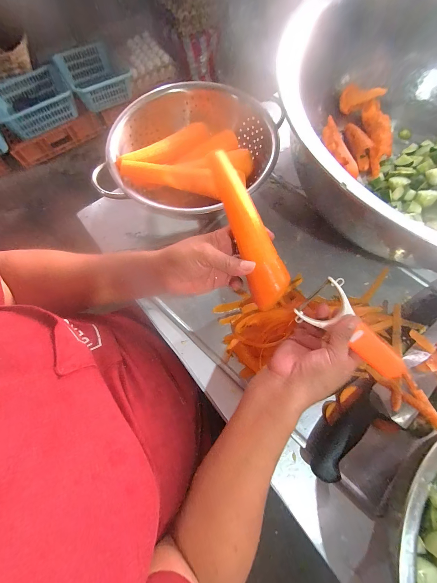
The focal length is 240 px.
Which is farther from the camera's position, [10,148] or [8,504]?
[10,148]

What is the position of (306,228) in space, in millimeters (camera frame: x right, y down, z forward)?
(163, -115, 443)

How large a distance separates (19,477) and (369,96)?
72.1 cm

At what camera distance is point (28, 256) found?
0.945 feet

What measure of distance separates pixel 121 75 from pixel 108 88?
4.04 inches

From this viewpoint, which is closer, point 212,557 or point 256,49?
point 212,557

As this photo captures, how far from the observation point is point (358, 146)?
1.505 feet

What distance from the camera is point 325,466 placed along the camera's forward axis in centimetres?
30.4

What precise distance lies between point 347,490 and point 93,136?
1.86 meters

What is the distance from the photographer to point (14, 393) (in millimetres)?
164

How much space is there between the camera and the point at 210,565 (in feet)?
0.70

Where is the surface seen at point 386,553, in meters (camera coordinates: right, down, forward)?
(0.205, 0.318, 0.293)

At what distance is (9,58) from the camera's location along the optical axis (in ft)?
3.76

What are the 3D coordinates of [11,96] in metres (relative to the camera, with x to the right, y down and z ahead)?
(-1.154, -1.088, 1.343)

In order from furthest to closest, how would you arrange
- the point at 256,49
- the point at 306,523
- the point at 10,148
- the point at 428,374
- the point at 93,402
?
the point at 256,49 > the point at 10,148 > the point at 428,374 > the point at 306,523 > the point at 93,402

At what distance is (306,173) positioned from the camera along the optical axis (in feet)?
1.39

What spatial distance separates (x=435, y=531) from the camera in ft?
0.70

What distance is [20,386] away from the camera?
0.17 m

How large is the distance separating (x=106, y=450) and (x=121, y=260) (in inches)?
7.17

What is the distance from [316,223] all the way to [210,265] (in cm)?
27.0

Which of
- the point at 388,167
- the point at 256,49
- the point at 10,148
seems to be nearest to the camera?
the point at 388,167

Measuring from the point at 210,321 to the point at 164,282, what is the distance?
0.12m
